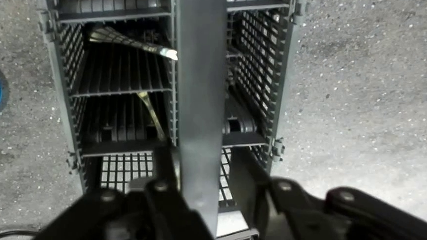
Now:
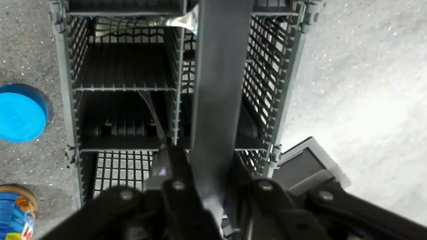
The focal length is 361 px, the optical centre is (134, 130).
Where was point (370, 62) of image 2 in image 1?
[342, 170]
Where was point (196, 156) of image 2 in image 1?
moved
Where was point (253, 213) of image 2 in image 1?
on the gripper
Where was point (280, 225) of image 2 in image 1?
on the gripper
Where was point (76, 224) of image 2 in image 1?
on the gripper
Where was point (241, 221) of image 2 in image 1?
on the gripper
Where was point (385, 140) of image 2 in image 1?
out of view
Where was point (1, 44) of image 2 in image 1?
out of view
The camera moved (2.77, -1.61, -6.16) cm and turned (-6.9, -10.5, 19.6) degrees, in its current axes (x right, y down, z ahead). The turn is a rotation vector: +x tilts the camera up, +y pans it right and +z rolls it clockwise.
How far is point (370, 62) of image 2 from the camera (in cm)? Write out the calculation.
Same point in image 1: (342, 170)
Lens distortion: small
Corrected for the turn = (342, 170) rotated by (6.9, 10.5, -19.6) degrees = (436, 35)
Parallax in x = 436 - 370 = 66 px
Pixels from centre = 436 - 134 = 302 px
Depth = (focal length * move right - pixels from centre * move ahead) / parallax = (361 * 2.77 - 302 * (-6.16)) / 66 = (999.97 - (-1860.32)) / 66 = 2860.29 / 66 = 43.3 cm
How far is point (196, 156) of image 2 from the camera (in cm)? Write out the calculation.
Same point in image 1: it moved, so can't triangulate
Estimated depth ≈ 14.5 cm
